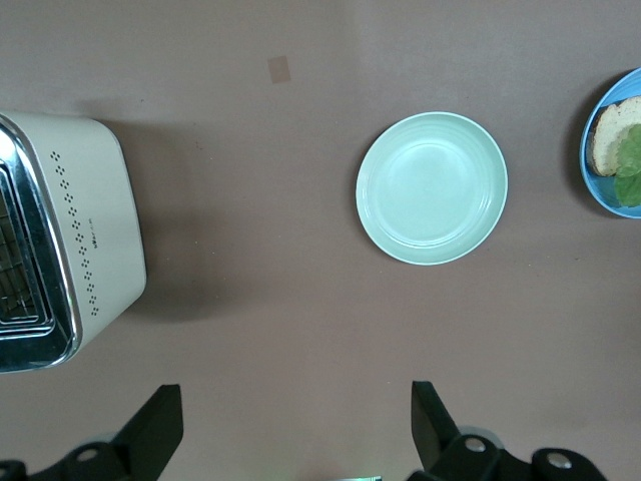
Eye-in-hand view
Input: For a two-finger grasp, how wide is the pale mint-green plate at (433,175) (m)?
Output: 0.199
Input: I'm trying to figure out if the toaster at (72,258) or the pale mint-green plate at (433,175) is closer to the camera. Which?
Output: toaster
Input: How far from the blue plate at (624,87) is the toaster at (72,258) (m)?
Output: 0.669
